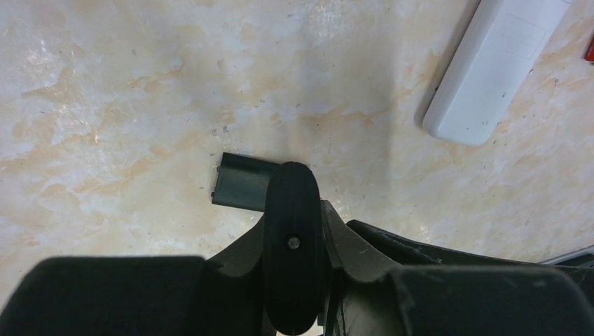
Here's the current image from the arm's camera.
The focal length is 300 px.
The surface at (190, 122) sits 17.7 cm from the camera.
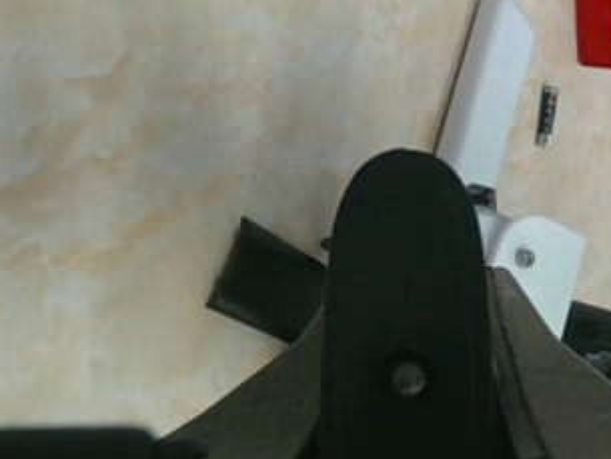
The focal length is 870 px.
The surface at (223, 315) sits 37.1 cm from the camera.
